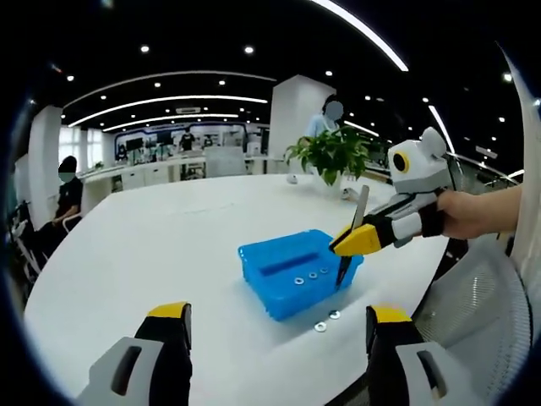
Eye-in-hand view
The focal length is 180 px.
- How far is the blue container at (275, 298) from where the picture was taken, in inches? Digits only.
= 7.2
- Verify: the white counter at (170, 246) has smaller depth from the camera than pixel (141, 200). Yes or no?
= yes
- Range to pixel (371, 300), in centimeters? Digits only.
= 23.8
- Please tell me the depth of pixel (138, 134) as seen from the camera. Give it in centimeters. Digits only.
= 359.8
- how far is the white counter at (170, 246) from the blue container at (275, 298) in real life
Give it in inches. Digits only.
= 11.2
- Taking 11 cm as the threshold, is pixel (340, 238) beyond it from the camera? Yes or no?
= yes
